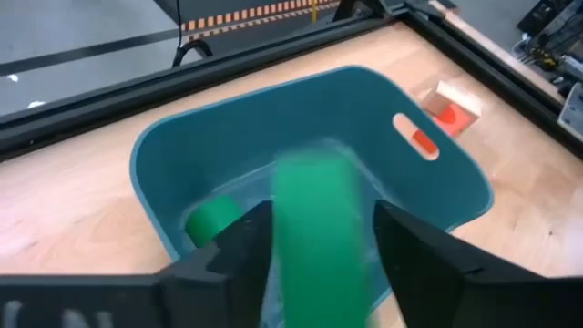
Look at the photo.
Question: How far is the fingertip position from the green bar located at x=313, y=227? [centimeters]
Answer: 0.6 centimeters

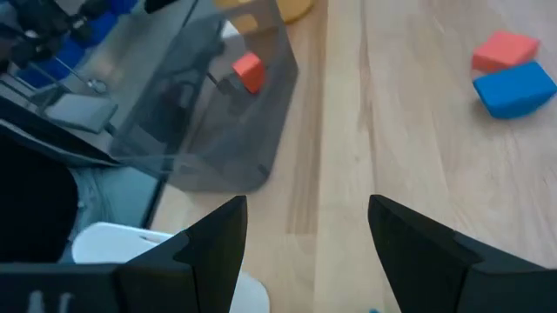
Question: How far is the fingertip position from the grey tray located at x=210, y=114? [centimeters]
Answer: 27.8 centimeters

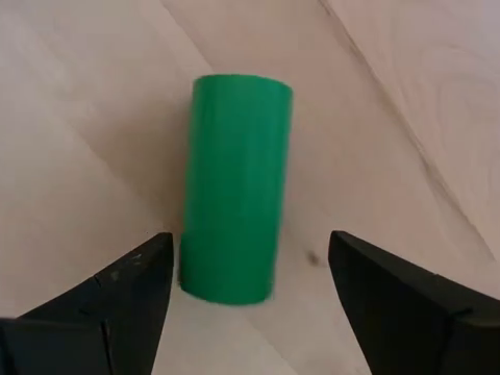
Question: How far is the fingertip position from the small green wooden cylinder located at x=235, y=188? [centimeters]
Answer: 2.9 centimeters

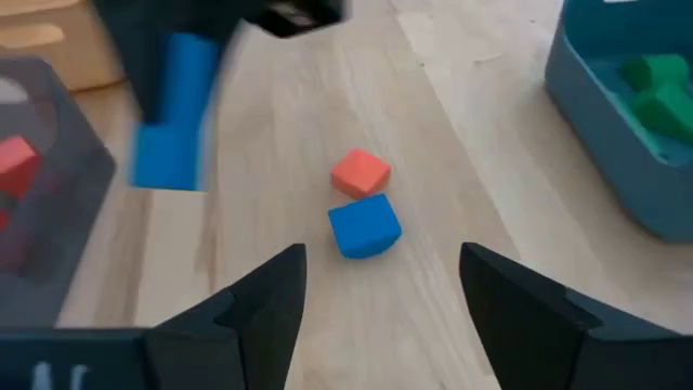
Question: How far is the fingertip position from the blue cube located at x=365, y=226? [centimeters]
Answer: 9.9 centimeters

